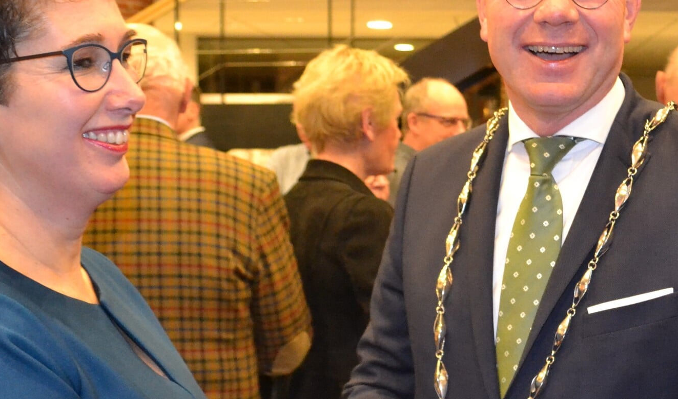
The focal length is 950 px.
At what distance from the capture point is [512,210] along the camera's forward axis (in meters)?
1.66

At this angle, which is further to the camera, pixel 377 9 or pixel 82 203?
pixel 377 9

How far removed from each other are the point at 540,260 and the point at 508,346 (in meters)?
0.15

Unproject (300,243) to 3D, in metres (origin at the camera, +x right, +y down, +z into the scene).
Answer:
(-0.12, 0.13, 2.90)

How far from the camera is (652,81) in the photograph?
7531 millimetres

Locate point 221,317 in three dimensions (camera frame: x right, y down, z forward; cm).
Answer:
(-31, 31, 249)

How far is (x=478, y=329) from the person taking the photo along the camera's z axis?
1.56 metres

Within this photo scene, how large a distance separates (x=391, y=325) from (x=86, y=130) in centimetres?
69

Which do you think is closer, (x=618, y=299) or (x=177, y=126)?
(x=618, y=299)

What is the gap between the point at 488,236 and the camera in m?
1.63

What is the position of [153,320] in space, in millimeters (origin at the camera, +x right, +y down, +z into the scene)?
(-325, 211, 1657)

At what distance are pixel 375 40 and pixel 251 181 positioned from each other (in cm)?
474

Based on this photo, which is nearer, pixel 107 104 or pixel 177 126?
pixel 107 104

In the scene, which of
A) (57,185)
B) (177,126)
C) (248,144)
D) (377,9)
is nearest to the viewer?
(57,185)

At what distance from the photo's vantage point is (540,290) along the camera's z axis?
1.56 m

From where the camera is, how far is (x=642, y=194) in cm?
152

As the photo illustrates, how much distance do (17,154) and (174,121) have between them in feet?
4.39

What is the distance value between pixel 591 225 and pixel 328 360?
1.49 m

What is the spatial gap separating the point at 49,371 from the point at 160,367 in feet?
1.02

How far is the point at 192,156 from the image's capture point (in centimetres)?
251

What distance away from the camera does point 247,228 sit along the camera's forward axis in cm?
249

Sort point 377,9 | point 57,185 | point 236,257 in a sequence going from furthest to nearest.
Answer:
point 377,9
point 236,257
point 57,185

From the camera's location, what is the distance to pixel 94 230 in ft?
8.03
